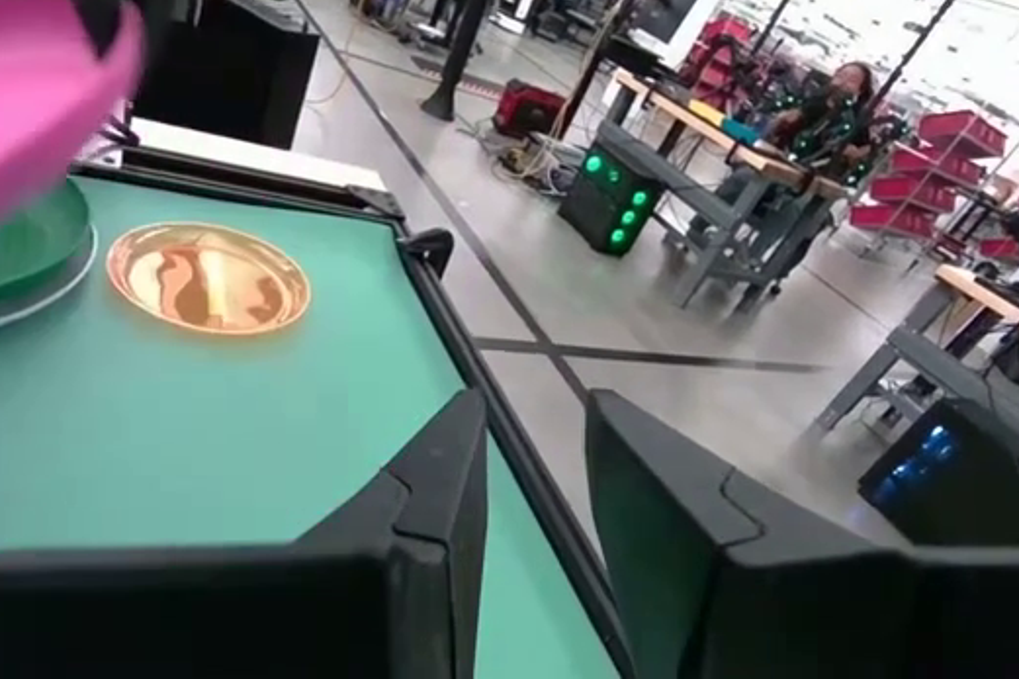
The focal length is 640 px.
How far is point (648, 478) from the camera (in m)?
0.077
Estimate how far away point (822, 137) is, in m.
3.433
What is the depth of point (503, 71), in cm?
542.2
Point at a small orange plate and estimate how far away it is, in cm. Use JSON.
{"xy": [210, 278], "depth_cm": 53.5}
